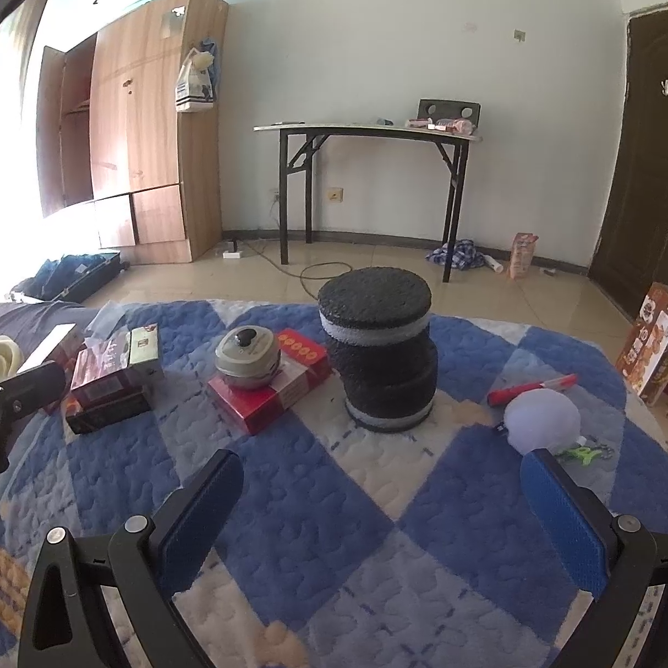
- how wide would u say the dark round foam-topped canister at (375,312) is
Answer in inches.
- 2.4 in
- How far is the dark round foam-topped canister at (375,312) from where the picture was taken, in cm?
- 18.5 cm
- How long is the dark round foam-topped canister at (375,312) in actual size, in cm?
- 11.0 cm
